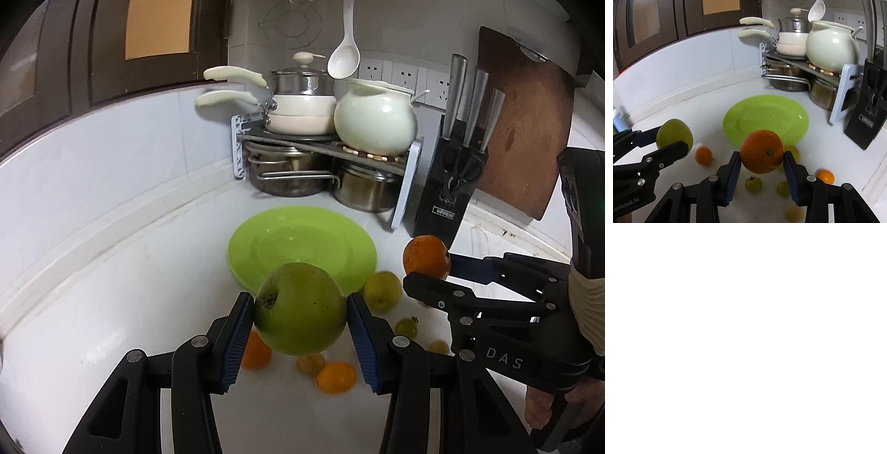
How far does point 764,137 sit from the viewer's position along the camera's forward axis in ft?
0.353

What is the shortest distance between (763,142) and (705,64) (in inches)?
19.26

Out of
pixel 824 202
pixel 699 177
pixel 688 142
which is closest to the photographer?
pixel 824 202

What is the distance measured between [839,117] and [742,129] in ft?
0.867

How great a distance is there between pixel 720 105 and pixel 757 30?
318mm

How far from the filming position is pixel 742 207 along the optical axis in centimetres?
17.0

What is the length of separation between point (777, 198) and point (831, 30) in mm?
362

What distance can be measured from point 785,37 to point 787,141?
1.131 feet

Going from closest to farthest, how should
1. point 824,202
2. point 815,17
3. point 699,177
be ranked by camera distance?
point 824,202 → point 699,177 → point 815,17

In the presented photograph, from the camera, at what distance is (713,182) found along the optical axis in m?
0.073

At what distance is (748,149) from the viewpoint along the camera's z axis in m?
0.106

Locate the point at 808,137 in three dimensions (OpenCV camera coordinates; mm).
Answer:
(139, 63, 276)

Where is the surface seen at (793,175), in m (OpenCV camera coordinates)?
(0.030, 0.045, 0.078)

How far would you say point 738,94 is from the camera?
19.14 inches

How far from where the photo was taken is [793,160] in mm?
95

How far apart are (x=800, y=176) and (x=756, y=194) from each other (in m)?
0.154

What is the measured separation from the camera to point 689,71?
476 millimetres

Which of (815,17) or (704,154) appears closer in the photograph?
(704,154)

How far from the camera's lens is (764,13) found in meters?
0.476

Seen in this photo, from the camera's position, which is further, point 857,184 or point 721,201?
point 857,184

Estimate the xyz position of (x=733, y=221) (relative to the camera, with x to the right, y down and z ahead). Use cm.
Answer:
(-3.3, 17.9, 15.1)

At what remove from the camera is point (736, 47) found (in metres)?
0.499

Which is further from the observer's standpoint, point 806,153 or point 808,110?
point 808,110
